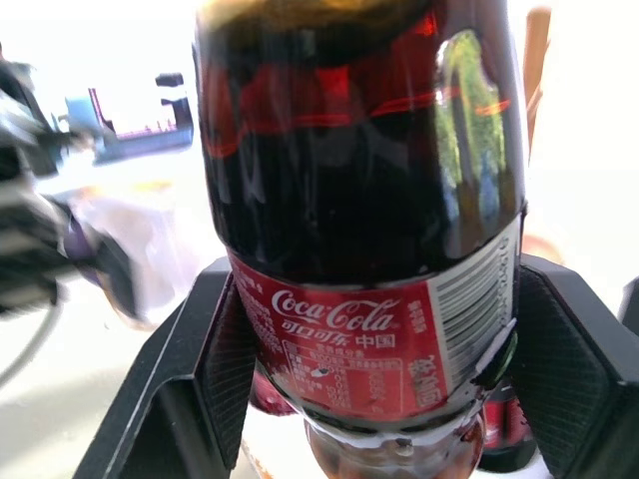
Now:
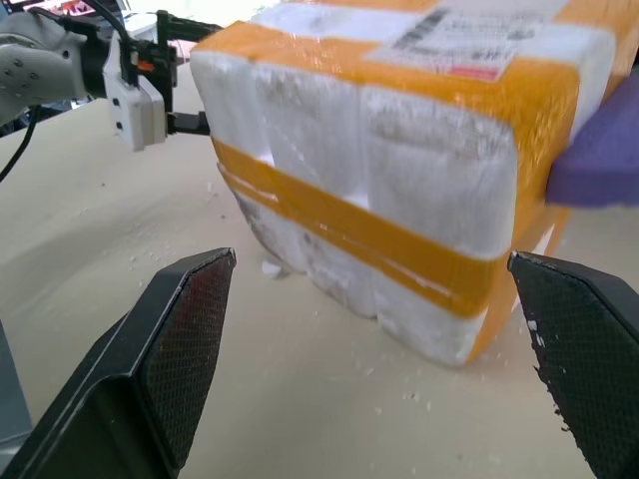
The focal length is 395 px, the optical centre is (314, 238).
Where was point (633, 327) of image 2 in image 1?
on the gripper
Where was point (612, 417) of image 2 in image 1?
on the gripper
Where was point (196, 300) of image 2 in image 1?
on the gripper
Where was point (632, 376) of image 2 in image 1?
on the gripper
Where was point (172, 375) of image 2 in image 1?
on the gripper
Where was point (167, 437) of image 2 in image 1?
on the gripper
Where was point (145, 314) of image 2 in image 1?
on the gripper
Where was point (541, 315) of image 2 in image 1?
on the gripper
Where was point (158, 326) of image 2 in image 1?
on the gripper
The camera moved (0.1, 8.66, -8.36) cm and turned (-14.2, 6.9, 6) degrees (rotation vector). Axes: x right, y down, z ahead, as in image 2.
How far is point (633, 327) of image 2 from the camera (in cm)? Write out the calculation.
Same point in image 1: it moves with the camera, so can't triangulate
Estimated depth ≈ 6.3 cm
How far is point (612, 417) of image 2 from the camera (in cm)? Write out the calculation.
Same point in image 1: it moves with the camera, so can't triangulate
Estimated depth ≈ 6.6 cm
